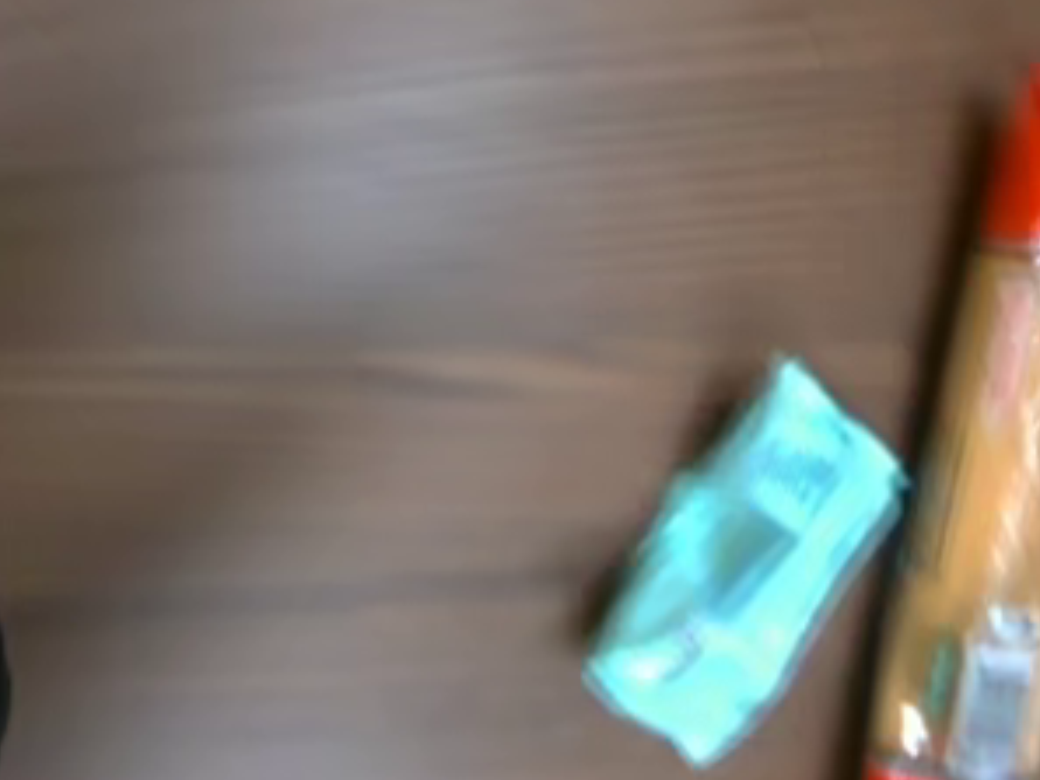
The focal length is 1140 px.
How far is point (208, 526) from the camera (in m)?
0.34
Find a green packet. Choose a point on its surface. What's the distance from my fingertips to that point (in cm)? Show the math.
Where the fingertips would meet: pixel (576, 646), depth ≈ 9.5 cm
Green packet: pixel (765, 536), depth ≈ 36.1 cm
Forward = object depth - fingertip depth = 36.1 - 9.5 = 26.6 cm
Right of the fingertips ≈ 5.7 cm
Down from the fingertips ≈ 5.9 cm
Total distance = sqrt(forward^2 + right^2 + down^2) = sqrt(26.6^2 + 5.7^2 + 5.9^2) = 27.8 cm
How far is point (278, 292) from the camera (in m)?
0.35
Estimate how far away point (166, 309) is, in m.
0.34
